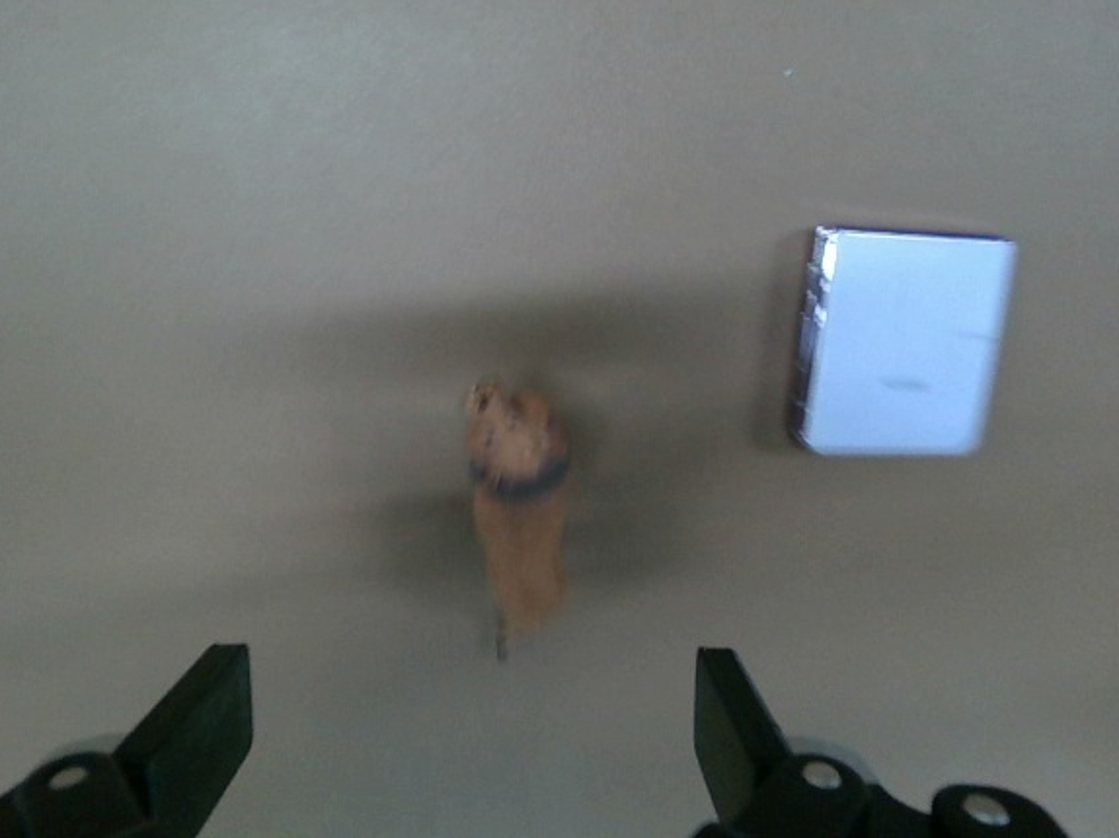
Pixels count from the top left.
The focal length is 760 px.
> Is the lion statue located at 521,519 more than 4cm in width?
No
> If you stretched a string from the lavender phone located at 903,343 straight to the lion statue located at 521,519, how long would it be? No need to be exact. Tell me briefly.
Estimated: 15cm.
